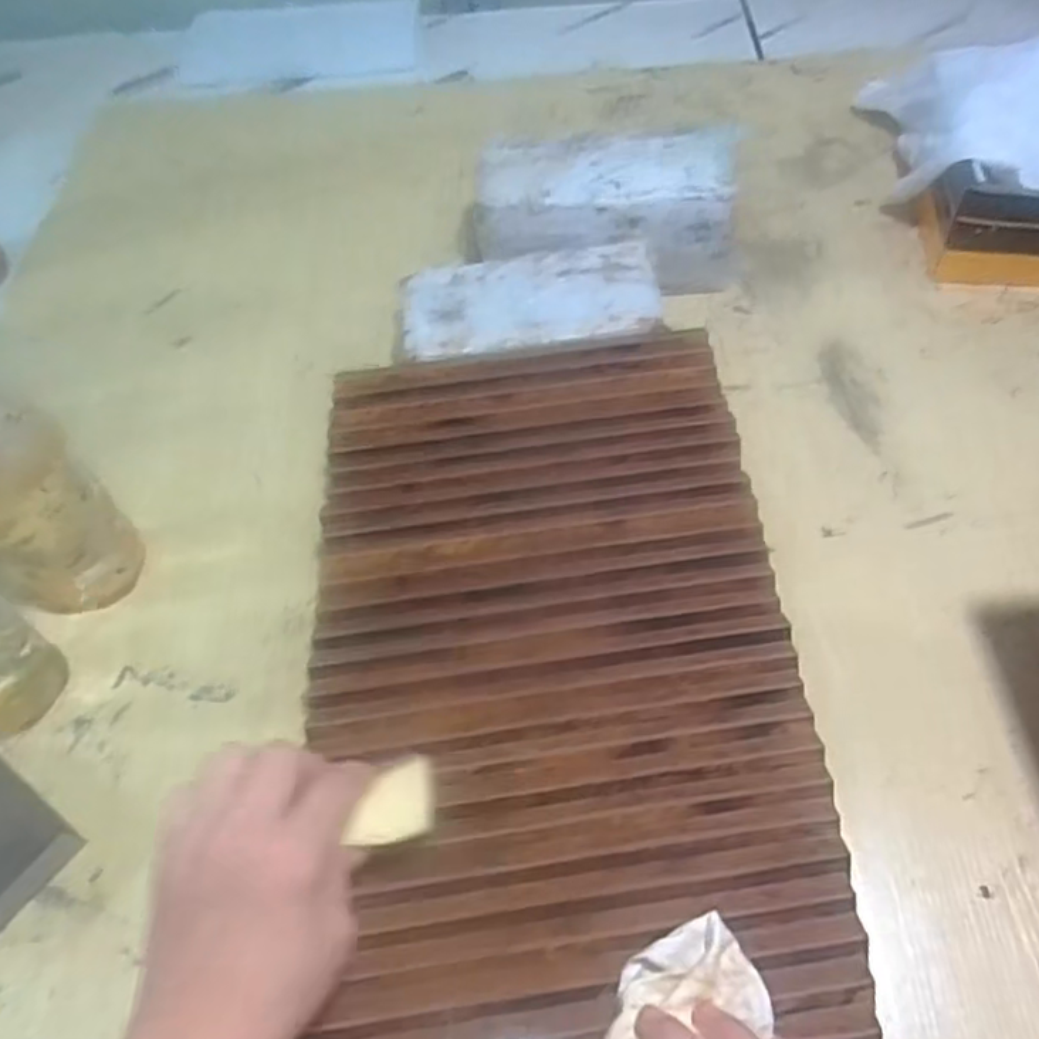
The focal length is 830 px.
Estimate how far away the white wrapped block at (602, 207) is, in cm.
70.3
